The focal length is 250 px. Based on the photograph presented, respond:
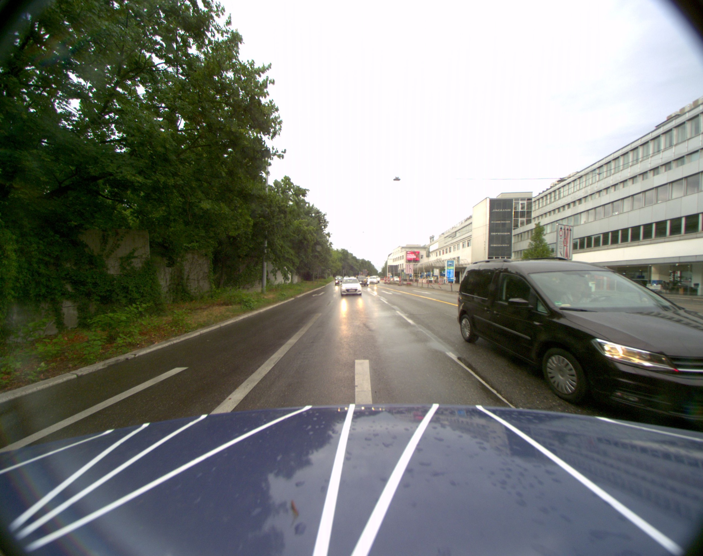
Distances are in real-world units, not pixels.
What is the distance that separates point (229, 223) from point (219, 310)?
393 cm

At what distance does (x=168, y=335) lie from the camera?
7.22 metres

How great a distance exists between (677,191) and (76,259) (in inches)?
1687

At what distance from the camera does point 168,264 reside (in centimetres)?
1108

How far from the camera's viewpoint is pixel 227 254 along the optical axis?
50.0ft

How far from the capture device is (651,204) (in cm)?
2791

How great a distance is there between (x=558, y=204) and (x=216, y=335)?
58.1 m

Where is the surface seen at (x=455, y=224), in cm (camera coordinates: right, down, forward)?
(3206, -1755, 7718)

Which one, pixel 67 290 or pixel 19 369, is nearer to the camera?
pixel 19 369

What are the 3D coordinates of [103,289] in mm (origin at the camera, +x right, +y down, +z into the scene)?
(-7752, 284, 7685)

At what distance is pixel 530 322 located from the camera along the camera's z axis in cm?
346

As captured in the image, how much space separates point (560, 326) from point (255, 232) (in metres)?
16.4

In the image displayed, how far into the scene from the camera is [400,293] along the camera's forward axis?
2188cm

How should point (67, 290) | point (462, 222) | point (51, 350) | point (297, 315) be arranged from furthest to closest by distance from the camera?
point (462, 222)
point (297, 315)
point (67, 290)
point (51, 350)

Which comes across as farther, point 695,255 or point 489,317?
point 695,255

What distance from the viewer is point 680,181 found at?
2313cm

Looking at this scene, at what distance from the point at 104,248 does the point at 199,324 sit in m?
3.82

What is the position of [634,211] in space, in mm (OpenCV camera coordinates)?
(30278, -7464, 26564)

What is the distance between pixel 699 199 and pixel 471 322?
105ft

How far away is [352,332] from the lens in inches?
295

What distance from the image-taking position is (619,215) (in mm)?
28426

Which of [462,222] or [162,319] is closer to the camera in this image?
[162,319]

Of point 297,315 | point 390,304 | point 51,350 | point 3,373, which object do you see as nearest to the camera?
point 3,373
